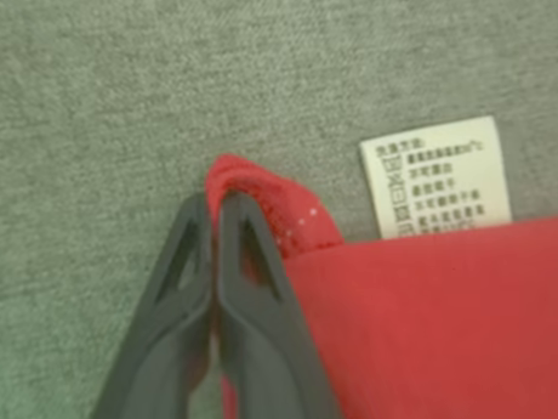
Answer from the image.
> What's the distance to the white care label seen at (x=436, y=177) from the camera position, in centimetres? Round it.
Approximately 11 cm.
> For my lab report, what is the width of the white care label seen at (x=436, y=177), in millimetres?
Just about 20 mm.
